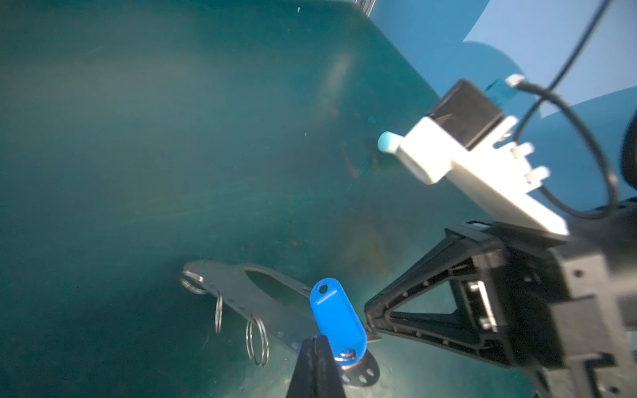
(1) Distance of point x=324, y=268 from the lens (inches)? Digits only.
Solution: 9.2
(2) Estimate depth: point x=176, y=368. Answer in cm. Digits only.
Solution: 16.4
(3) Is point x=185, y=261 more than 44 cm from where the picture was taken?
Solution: Nope.
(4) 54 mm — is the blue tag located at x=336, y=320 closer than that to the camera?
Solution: Nope.
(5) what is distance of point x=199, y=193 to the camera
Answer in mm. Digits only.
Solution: 222
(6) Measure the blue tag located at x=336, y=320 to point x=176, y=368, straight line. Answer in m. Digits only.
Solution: 0.132
